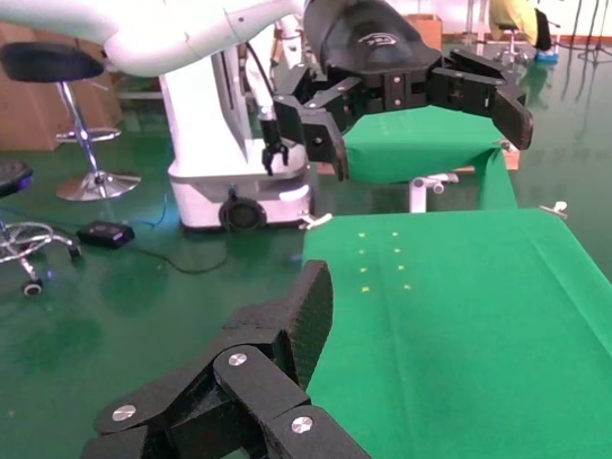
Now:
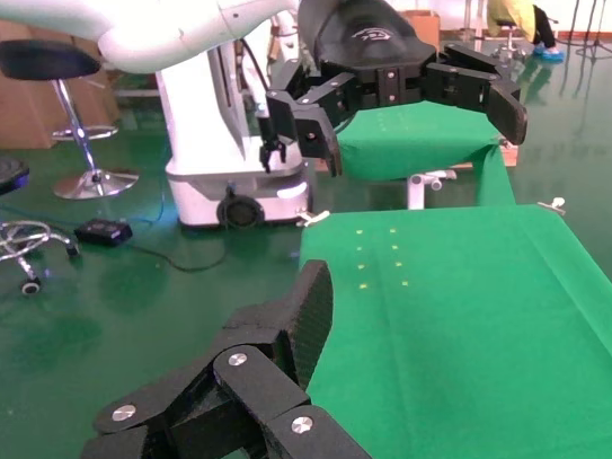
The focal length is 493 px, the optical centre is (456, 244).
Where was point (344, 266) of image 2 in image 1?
[347, 269]
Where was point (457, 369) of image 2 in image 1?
[458, 372]
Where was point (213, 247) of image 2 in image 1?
[215, 249]
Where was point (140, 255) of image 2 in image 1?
[141, 257]
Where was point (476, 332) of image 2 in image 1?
[478, 335]
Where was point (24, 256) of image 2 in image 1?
[26, 257]
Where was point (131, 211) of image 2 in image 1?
[133, 213]
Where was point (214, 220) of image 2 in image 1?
[216, 222]
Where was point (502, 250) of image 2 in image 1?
[504, 254]
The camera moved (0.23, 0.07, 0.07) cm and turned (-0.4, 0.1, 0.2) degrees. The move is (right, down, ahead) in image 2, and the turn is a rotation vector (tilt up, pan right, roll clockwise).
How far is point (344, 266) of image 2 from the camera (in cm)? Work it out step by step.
In image 1: (347, 269)
Lens distortion: small
Corrected for the turn = (347, 269) rotated by (0.4, -0.1, -0.2) degrees = (346, 266)
Shift in x = 346 − 344 = 2 px, too small to triangulate
Depth ≈ 93.3 cm
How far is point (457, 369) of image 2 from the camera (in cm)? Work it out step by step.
In image 1: (458, 372)
Lens distortion: small
Corrected for the turn = (458, 372) rotated by (0.4, -0.1, -0.2) degrees = (458, 368)
Shift in x = 458 − 457 = 1 px, too small to triangulate
Depth ≈ 73.2 cm
